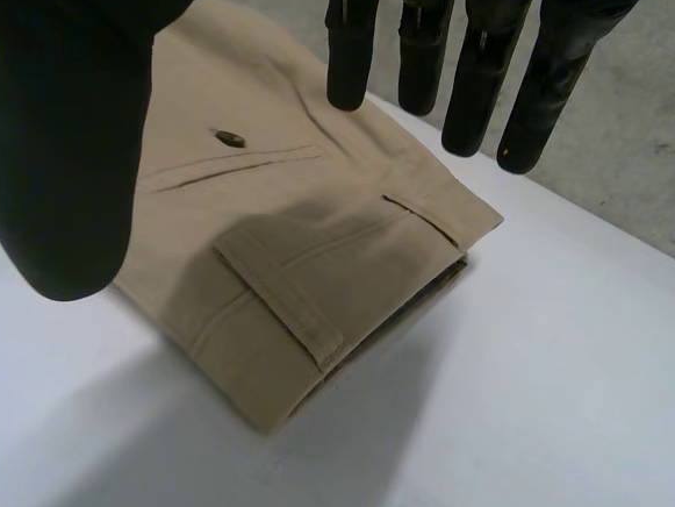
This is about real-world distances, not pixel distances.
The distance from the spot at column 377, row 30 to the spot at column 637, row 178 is 391 millimetres.
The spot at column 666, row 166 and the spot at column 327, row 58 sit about 472 millimetres from each other.
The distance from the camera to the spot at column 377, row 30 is 632 millimetres.
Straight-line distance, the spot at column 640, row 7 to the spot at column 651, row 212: 240 millimetres.
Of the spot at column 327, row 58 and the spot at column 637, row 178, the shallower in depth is the spot at column 637, row 178.
